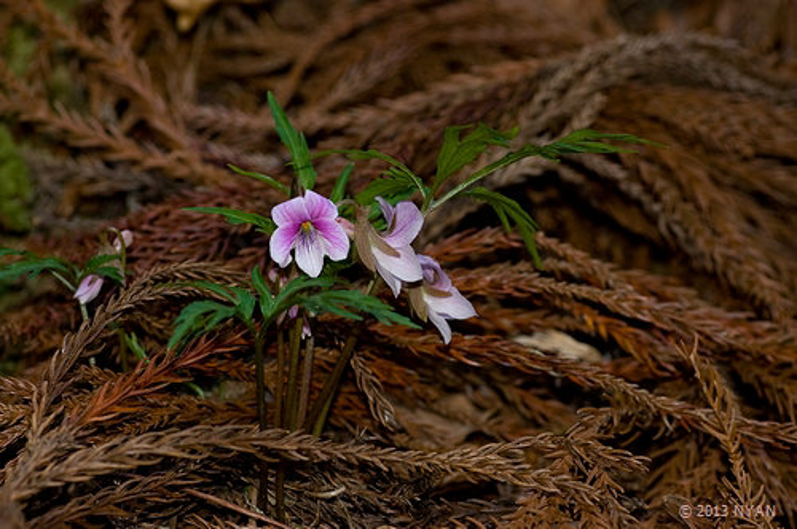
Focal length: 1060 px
Question: Give me the width of the flower petal at (399, 263), please.
Answer: 0.7 centimetres

Question: How far apart are the purple flower at (391, 244) and the flower stem at (260, 410) in real space, point to point?
A: 5.3 centimetres B: 11.0 centimetres
Answer: A

Question: How far away does the green leaf at (550, 153) sit from the point where this was shot?
A: 8.7 centimetres B: 42.3 centimetres C: 25.0 centimetres D: 14.8 centimetres
Answer: C

Question: How far should the jaws open to grab the flower stem at (260, 410)?
Answer: 0.2 centimetres

Question: The flower petal at (399, 263) — how long is it?
Answer: 1.3 centimetres

